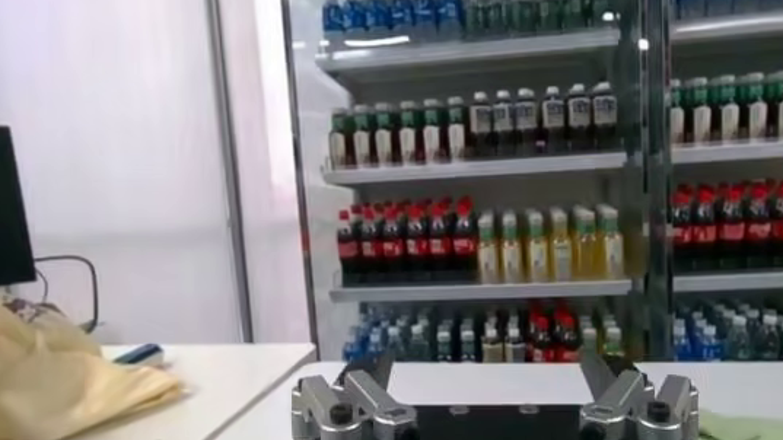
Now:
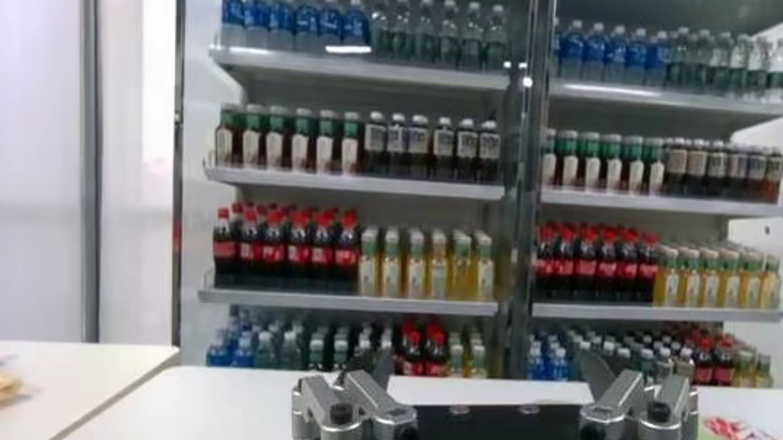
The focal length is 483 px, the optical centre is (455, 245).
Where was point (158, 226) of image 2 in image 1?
[290, 235]
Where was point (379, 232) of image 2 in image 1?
[495, 216]
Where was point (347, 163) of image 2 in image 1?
[456, 150]
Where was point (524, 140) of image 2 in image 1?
[644, 98]
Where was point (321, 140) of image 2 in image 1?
[428, 130]
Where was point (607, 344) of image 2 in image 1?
[767, 318]
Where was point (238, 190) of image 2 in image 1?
[355, 191]
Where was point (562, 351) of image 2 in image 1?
[711, 329]
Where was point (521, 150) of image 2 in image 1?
[642, 109]
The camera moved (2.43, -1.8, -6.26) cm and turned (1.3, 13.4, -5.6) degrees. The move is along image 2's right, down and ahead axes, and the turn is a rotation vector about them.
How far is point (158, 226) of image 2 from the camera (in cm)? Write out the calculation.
In image 1: (290, 235)
Lens distortion: small
With the camera's turn undone = (290, 235) rotated by (-1.3, -13.4, 5.6) degrees = (152, 222)
Disparity in x = 152 − 158 = -6 px, too small to triangulate
Depth by eye ≈ 214.2 cm
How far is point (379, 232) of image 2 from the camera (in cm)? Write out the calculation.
In image 1: (495, 216)
Lens distortion: small
With the camera's turn undone = (495, 216) rotated by (-1.3, -13.4, 5.6) degrees = (384, 225)
Disparity in y = 225 − 232 = -7 px, too small to triangulate
Depth by eye ≈ 157.0 cm
